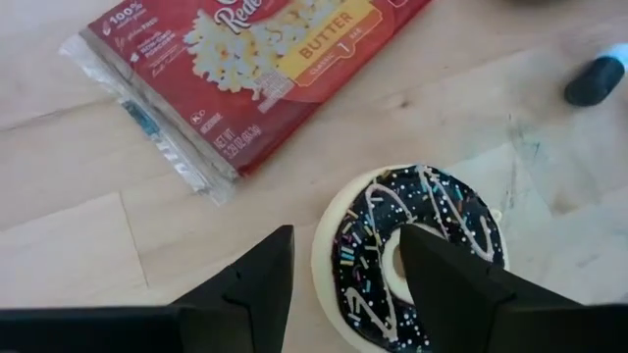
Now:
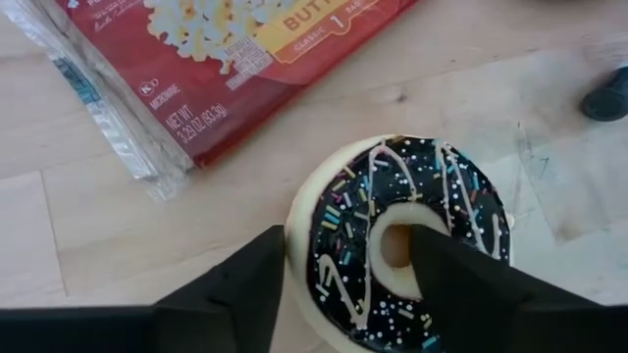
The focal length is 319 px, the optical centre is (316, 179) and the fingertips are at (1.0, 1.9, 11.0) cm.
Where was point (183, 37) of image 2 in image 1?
[221, 74]
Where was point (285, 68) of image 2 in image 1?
[304, 90]
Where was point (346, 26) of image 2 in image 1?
[352, 50]
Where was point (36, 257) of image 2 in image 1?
[123, 259]
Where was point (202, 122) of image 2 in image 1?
[242, 140]
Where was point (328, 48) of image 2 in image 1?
[338, 70]
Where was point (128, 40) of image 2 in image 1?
[178, 81]
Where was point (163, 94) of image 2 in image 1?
[209, 121]
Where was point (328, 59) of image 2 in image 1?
[338, 78]
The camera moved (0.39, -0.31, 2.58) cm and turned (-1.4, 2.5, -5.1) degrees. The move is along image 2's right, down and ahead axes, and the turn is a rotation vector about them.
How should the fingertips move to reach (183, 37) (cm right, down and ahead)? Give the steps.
Match in image 1: (221, 74)
Lens distortion: small
Without the rotation = (221, 74) rotated by (1.4, -2.5, 5.1) degrees = (215, 55)
Disparity in x = 215 - 183 = 32 px
Pixels from centre = 215 - 316 = -101 px
Depth = (focal length × move right - pixels from centre × move ahead) / disparity = (319 × 0.39 - (-101) × 2.58) / 32 = (124.41 - (-260.58)) / 32 = 384.99 / 32 = 12.0 cm
Right of the camera = (x - centre x) × depth / focal length = (183 - 316) × 12.0 / 319 = -5.0 cm
Down from the camera = (y - centre y) × depth / focal length = (37 - 179) × 12.0 / 319 = -5.3 cm
Offset = (right, down, depth) - fingertips = (-5.0, -5.3, 12.0) - (1.0, 1.9, 11.0) = (-6.0, -7.2, 1.0) cm
Would closing now pinch that exact spot? no
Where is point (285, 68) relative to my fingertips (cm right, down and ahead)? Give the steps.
Match in image 1: (304, 90)
Lens distortion: small
Without the rotation = (304, 90) rotated by (1.4, -2.5, 5.1) degrees = (298, 80)
Disparity in x = 298 - 285 = 13 px
Pixels from centre = 298 - 316 = -18 px
Depth = (focal length × move right - pixels from centre × move ahead) / disparity = (319 × 0.39 - (-18) × 2.58) / 13 = (124.41 - (-46.44)) / 13 = 170.85 / 13 = 13.1 cm
Right of the camera = (x - centre x) × depth / focal length = (285 - 316) × 13.1 / 319 = -1.3 cm
Down from the camera = (y - centre y) × depth / focal length = (68 - 179) × 13.1 / 319 = -4.6 cm
Offset = (right, down, depth) - fingertips = (-1.3, -4.6, 13.1) - (1.0, 1.9, 11.0) = (-2.3, -6.5, 2.1) cm
Would closing now pinch that exact spot? no
